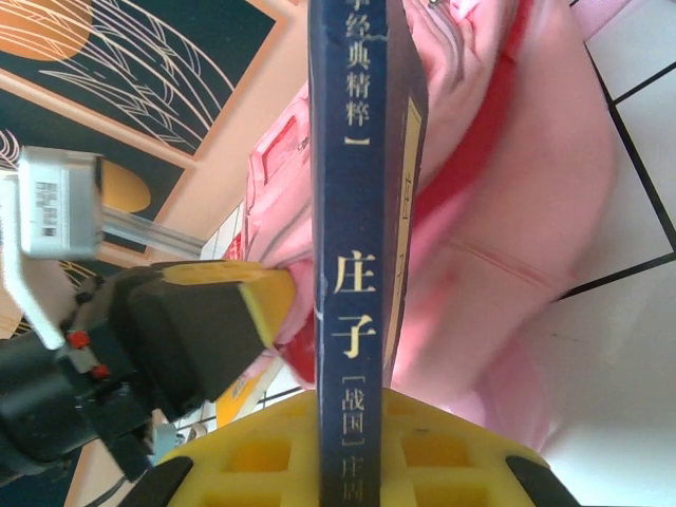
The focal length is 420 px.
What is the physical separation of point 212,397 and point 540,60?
0.271 m

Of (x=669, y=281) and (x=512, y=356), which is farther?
(x=512, y=356)

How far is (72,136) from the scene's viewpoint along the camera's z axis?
0.720m

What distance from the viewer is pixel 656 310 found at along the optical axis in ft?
0.609

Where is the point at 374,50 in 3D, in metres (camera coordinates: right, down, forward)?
(0.004, -0.025, 0.049)

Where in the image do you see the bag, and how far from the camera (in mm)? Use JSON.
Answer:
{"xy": [507, 211], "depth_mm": 249}

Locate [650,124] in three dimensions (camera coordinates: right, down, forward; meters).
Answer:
(0.163, -0.070, 0.215)

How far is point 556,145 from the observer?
0.786ft

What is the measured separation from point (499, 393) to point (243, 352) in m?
0.141

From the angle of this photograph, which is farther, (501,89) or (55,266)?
(501,89)

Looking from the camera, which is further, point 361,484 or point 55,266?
point 55,266

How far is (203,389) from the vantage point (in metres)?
0.184

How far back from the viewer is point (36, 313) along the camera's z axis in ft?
0.510

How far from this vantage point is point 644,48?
0.231 m

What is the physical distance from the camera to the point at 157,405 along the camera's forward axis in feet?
0.579

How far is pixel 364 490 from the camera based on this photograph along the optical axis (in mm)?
57

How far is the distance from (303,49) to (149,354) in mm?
511

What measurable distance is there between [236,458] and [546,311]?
0.208 metres
